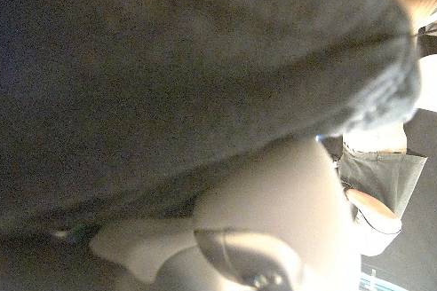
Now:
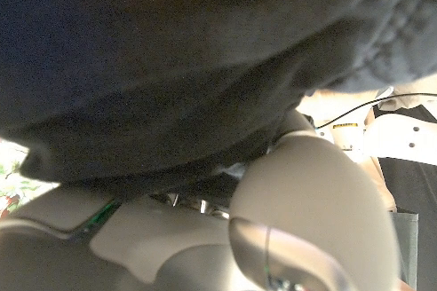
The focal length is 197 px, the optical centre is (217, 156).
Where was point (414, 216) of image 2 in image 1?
[422, 159]
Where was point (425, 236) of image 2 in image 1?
[427, 177]
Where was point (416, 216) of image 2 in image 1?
[424, 159]
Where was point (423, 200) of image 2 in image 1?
out of view
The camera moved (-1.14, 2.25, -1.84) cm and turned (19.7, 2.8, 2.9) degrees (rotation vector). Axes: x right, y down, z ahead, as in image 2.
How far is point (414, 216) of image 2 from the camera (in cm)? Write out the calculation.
In image 1: (422, 159)
Lens distortion: small
Corrected for the turn = (422, 159) rotated by (-19.7, -2.8, -2.9) degrees = (415, 217)
Parallax in x = 415 - 414 = 1 px, too small to triangulate
Depth ≈ 103.0 cm
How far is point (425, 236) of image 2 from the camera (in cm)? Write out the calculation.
In image 1: (427, 177)
Lens distortion: small, but non-square pixels can throw off triangulation
Depth ≈ 127.6 cm
